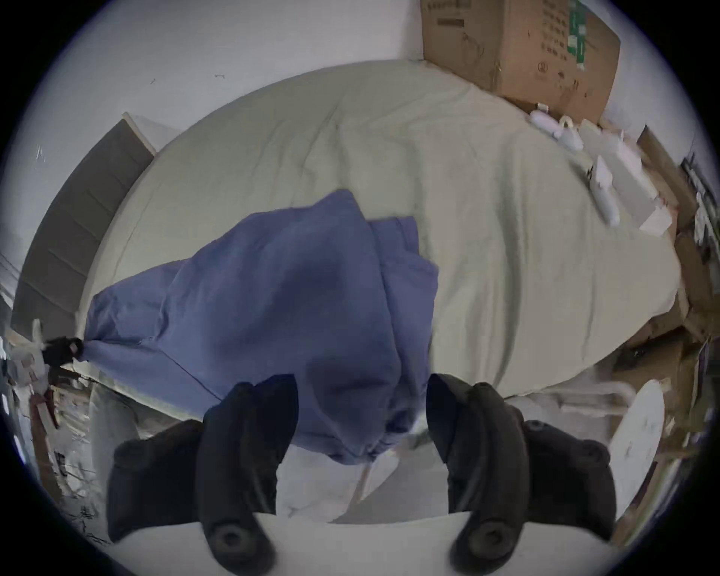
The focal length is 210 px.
how far point [278, 190] from point [187, 173]
I need it in cm. No need to be exact. Answer: 34
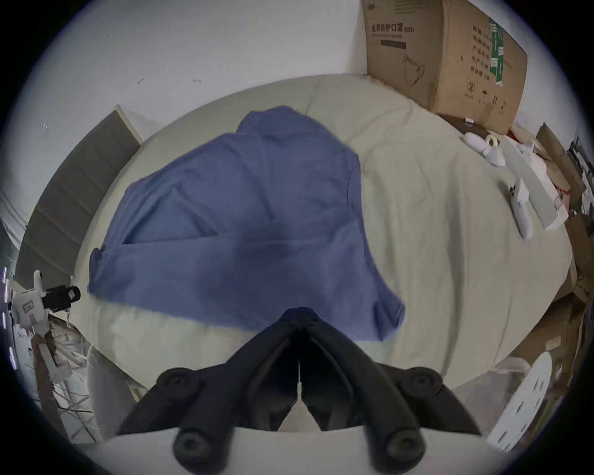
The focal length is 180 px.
how far point [387, 111] from point [427, 301]
I need it in cm. No need to be exact. Answer: 45
